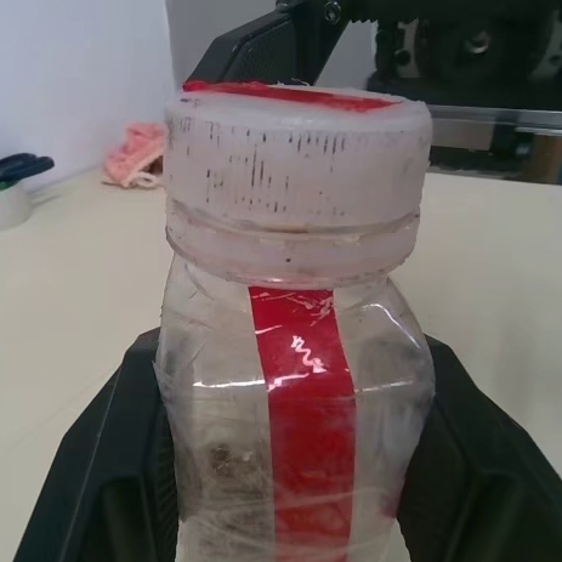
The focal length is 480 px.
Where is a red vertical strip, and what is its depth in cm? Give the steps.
Pixel: (312, 407)
Edges: (271, 436), (354, 429)
Size in the image = sqrt((354 - 271)**2 + (436 - 429)**2) = 83 px
Real size ~ 1.1 cm
Depth = focal length * real size / size in the image = 480 * 1.1 / 83 = 6.4 cm
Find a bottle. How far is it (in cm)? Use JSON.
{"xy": [296, 379], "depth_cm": 6.0}
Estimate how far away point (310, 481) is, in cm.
6.5
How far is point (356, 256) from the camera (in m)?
0.061
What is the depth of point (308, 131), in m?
0.055
